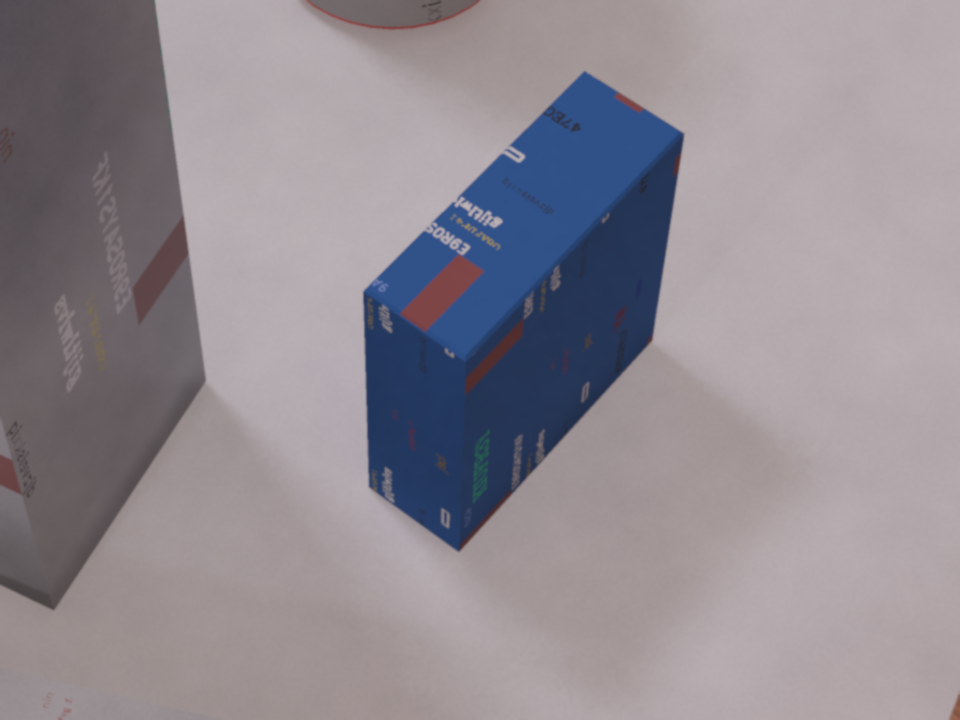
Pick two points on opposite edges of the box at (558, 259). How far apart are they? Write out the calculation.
Real size ≈ 10.9 cm
Opposite edges: (368, 468), (677, 130)
Apparent size = √((677 - 368)² + (468 - 130)²) = 458 px
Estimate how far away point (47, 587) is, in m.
0.551
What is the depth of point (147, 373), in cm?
55.5
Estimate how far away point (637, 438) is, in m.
0.590
